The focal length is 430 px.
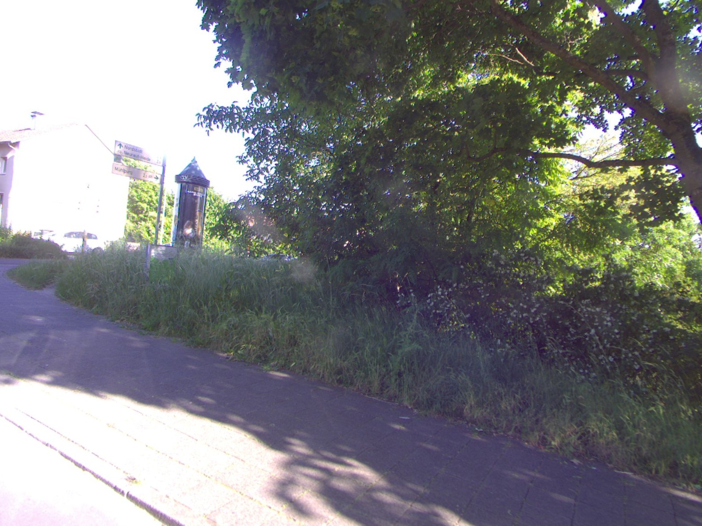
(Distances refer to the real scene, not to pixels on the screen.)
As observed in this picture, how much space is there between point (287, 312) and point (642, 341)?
5.25 metres

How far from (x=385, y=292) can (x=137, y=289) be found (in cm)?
435

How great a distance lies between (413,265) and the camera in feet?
25.4

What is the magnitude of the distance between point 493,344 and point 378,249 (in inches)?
160

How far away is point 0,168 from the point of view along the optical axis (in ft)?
114

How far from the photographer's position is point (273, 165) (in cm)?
1091

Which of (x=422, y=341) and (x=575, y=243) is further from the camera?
(x=575, y=243)

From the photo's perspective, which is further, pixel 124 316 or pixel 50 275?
pixel 50 275

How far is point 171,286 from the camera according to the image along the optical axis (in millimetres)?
7201

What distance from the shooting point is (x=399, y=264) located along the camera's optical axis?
768 cm

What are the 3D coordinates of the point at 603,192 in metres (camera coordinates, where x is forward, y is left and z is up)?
(7.32, -4.26, 1.15)

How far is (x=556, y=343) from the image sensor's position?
7.39 metres

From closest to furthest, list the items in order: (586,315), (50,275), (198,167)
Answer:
(586,315)
(50,275)
(198,167)

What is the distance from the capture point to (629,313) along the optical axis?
593 cm

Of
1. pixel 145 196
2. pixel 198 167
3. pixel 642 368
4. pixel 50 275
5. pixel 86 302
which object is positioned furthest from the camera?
pixel 145 196

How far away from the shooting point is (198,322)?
683cm

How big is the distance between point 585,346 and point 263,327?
4.87 m

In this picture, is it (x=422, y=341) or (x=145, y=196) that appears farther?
(x=145, y=196)

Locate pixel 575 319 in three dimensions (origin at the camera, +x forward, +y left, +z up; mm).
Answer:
(6709, -3493, -856)

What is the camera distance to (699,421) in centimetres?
602

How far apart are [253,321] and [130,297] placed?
2.90m

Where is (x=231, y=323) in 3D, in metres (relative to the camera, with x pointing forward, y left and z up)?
(6.51, 1.80, -0.87)

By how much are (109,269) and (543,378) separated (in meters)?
8.04
